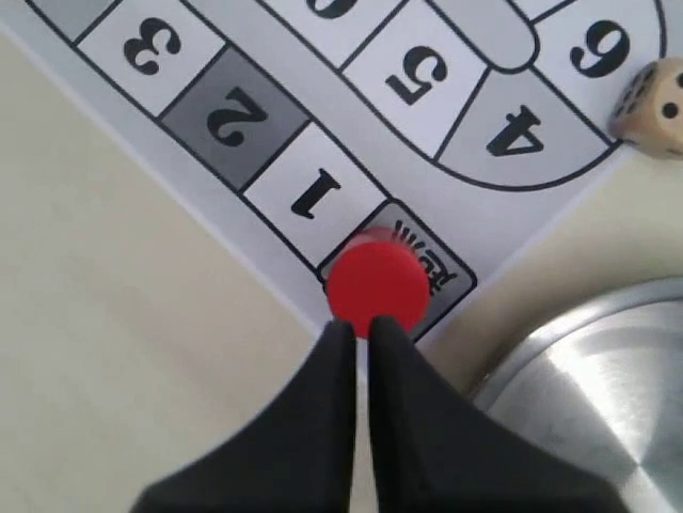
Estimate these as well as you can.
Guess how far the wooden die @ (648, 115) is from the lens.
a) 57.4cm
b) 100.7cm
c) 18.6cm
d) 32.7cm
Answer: c)
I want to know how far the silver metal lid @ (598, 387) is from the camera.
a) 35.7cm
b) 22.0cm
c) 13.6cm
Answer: b)
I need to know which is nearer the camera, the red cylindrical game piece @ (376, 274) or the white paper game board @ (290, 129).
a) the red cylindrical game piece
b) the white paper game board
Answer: a)
